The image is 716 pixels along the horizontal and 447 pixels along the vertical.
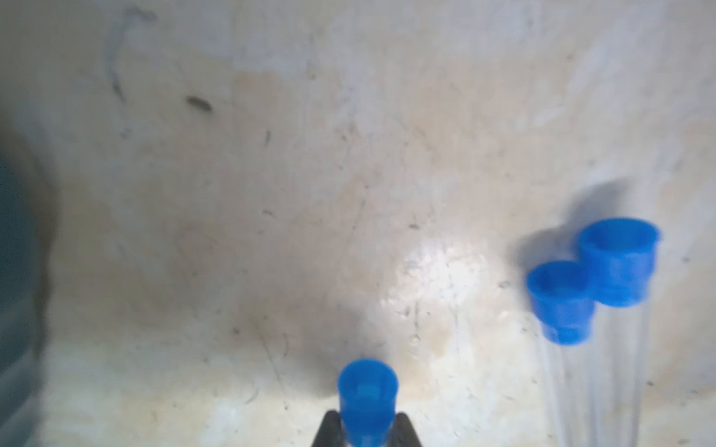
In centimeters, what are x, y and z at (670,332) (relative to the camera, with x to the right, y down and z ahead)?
(11.1, 3.6, 10.2)

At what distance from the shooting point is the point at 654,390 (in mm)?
114

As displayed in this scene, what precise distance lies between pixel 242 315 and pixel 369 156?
52 millimetres

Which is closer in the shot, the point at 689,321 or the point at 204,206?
the point at 204,206

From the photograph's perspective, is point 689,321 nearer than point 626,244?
No

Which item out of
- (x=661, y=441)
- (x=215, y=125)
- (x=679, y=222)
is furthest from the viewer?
(x=661, y=441)

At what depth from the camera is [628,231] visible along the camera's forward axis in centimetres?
7.8

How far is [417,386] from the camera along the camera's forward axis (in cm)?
9.7

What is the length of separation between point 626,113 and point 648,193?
2.4 centimetres

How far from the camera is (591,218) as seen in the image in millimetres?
81

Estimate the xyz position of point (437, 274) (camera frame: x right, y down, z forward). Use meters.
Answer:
(0.022, 0.014, 0.082)

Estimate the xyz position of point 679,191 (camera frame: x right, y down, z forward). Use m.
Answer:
(0.087, -0.008, 0.081)

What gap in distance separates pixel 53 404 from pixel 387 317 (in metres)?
0.100

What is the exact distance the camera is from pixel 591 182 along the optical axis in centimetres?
7.7

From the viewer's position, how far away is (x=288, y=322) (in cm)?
8.1

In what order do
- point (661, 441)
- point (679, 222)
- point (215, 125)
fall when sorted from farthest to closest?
1. point (661, 441)
2. point (679, 222)
3. point (215, 125)

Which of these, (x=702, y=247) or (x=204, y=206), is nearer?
(x=204, y=206)

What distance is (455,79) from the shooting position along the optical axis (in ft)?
0.213

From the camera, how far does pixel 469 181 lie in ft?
0.240

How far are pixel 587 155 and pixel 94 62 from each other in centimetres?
10.6

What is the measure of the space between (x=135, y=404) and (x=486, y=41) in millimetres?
128

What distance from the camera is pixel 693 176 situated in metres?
0.080

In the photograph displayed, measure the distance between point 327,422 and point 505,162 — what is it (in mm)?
80
